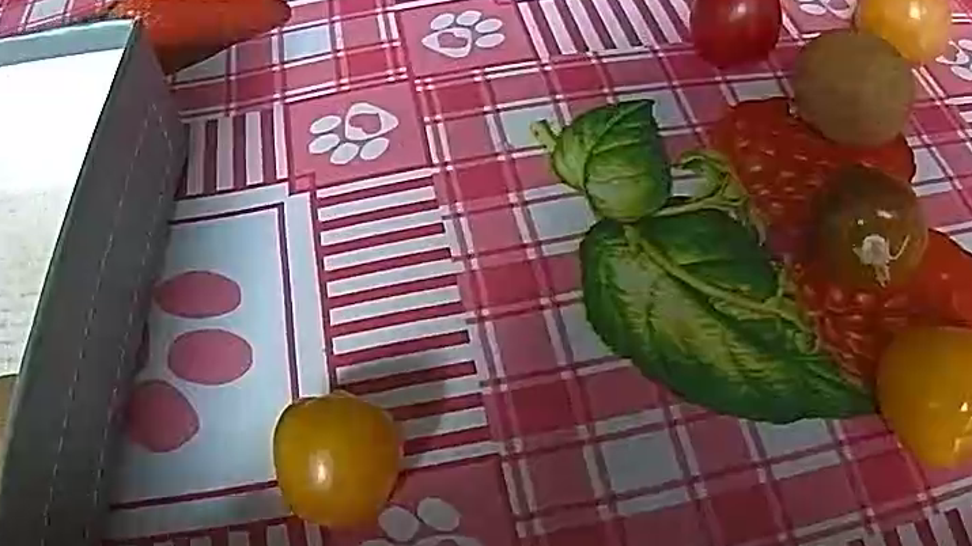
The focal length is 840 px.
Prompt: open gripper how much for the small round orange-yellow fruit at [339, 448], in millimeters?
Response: 19 millimeters

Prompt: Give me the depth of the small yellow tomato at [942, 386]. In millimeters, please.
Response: 117 millimeters

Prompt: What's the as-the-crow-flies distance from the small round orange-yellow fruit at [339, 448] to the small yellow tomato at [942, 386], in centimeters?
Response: 9.4 centimeters

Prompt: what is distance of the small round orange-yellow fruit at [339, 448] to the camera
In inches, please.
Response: 4.7 inches

